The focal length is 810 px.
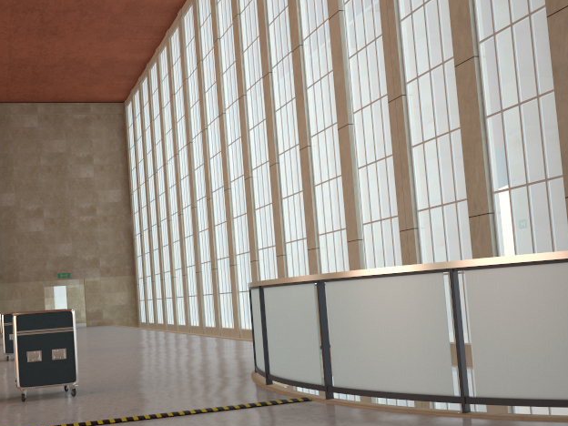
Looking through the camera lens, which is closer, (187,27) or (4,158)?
(187,27)

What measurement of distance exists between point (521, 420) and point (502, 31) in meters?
10.9

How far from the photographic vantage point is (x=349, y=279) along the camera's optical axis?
35.2 feet

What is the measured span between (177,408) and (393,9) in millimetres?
13774

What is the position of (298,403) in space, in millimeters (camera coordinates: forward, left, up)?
(11118, -194, -2644)

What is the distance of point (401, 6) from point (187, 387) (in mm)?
12248

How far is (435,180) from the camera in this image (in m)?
20.3

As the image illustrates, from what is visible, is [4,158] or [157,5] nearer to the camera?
[157,5]

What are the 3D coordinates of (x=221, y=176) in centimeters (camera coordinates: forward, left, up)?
(3819, 297, 174)

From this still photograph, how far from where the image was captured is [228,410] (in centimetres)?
1090

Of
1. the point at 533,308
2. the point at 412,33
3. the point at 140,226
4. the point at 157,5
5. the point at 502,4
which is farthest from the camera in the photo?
the point at 140,226

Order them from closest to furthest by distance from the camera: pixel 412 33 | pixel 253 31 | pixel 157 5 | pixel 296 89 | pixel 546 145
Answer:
pixel 546 145 < pixel 412 33 < pixel 296 89 < pixel 253 31 < pixel 157 5

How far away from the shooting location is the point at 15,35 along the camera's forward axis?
4577 centimetres

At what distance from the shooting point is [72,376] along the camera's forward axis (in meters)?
13.8

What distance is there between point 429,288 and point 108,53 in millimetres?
44153

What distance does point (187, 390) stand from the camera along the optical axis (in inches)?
538

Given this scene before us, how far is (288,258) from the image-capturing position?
30.3 meters

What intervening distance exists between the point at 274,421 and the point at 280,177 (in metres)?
21.3

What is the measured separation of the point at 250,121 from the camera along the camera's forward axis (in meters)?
33.8

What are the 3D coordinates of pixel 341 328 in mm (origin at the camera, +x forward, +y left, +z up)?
(10909, -777, -1558)

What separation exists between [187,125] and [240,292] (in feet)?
38.7

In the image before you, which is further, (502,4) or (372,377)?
(502,4)

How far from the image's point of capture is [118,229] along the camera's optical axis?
61889 millimetres
